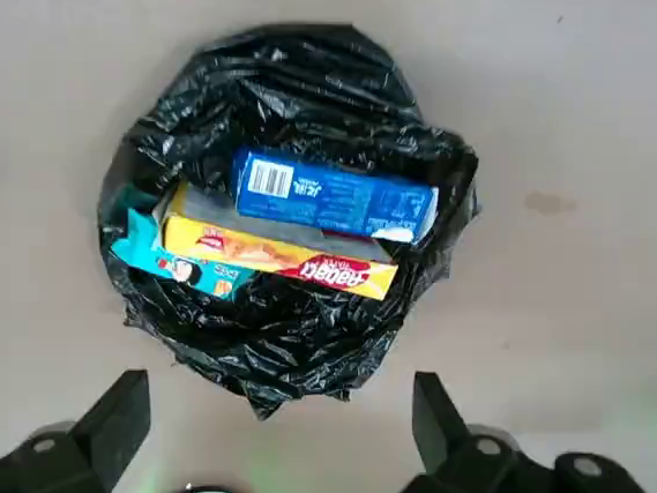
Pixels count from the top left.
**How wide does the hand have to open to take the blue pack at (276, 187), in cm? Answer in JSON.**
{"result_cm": 5.4}

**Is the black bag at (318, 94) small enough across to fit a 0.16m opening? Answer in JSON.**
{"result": false}

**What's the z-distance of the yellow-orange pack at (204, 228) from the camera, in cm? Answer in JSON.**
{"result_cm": 35.2}

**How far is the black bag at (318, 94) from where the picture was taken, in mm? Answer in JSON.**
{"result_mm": 382}

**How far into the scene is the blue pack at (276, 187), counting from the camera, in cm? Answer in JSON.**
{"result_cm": 37.8}

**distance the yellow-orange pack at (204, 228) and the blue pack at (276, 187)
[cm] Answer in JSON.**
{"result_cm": 6.9}

